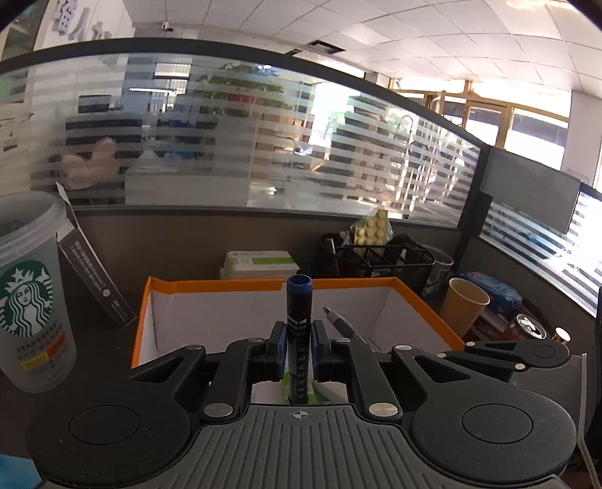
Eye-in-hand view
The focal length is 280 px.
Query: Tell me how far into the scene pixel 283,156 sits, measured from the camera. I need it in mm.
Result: 369
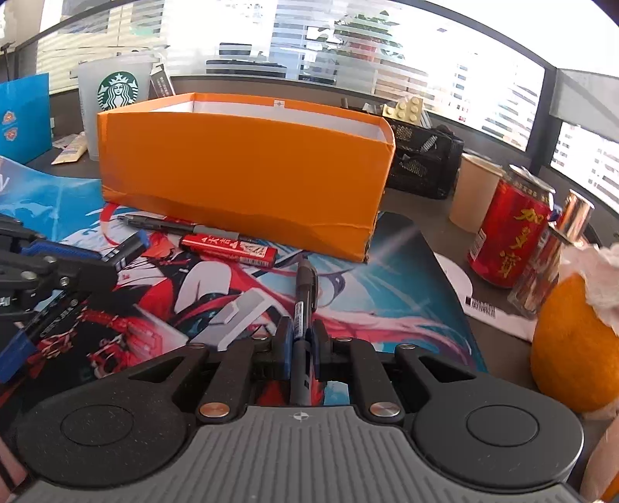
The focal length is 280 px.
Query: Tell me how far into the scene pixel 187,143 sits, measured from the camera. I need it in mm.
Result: 213
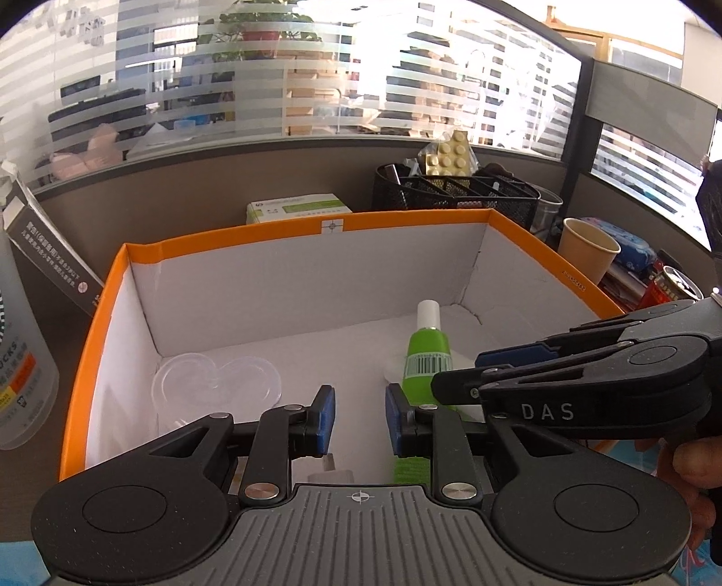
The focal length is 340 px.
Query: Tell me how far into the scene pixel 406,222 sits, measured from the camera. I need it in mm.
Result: 241
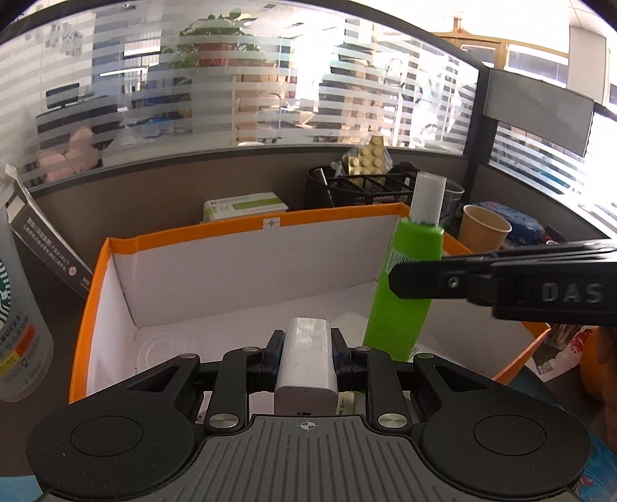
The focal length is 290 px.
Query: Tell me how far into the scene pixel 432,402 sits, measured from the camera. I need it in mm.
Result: 69
